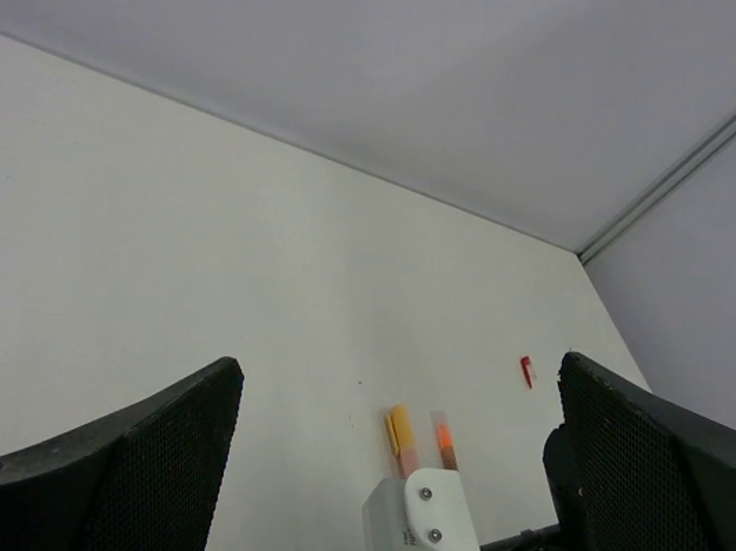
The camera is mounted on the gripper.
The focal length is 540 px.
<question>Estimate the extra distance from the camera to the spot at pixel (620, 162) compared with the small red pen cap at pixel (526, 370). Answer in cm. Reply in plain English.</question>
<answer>Relative to the small red pen cap at pixel (526, 370), the spot at pixel (620, 162) is further back by 23 centimetres.</answer>
